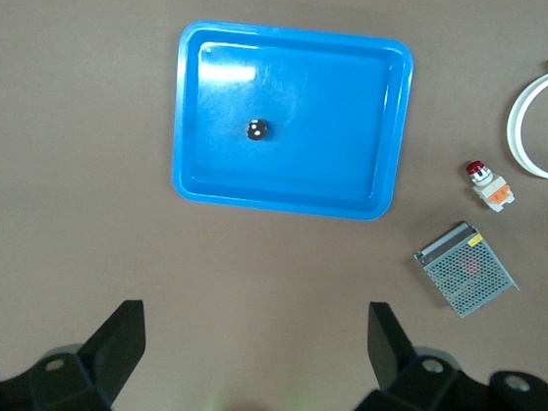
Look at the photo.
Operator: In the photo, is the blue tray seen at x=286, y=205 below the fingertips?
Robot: No.
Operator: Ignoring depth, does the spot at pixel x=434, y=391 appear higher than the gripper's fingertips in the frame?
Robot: No.
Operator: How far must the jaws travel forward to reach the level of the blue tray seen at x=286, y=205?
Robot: That'd be 417 millimetres.
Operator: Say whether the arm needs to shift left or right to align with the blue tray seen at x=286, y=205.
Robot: My answer: right.
